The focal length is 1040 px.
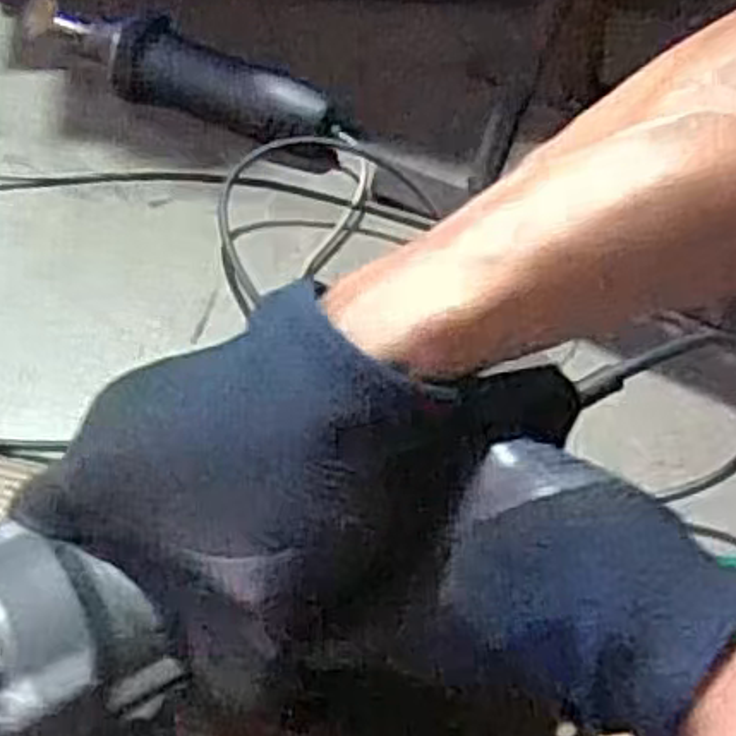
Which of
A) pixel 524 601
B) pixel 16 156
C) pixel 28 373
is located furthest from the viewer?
pixel 16 156

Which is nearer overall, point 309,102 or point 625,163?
point 625,163

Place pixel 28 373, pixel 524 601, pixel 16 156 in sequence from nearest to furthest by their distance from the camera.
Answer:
pixel 524 601, pixel 28 373, pixel 16 156

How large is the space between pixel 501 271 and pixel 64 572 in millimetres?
149

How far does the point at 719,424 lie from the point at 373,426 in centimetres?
44.8

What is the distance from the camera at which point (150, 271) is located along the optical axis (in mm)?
720

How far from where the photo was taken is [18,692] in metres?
0.28

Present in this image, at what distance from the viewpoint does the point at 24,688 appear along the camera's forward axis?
0.28 m

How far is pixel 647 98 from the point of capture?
331 millimetres

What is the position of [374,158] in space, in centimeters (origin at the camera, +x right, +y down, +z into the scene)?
(0.5, -16.1, 79.4)

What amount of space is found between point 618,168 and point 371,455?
0.11 meters

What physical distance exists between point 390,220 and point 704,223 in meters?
0.48

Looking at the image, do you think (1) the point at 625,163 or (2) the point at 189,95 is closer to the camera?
(1) the point at 625,163

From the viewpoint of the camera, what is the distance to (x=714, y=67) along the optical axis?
1.076ft

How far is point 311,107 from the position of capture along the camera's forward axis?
0.82 metres

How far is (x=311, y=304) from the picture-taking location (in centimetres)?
31.5

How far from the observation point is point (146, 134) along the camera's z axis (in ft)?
2.69

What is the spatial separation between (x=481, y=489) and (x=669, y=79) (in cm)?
14.0

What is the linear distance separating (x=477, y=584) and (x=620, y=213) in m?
0.11

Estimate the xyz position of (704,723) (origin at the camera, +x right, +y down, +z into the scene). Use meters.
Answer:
(0.081, 0.086, 0.296)

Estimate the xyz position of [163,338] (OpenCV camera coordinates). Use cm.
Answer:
(-13.7, -2.0, 69.1)

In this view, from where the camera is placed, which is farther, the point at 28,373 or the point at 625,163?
the point at 28,373

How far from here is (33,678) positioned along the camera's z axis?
277mm
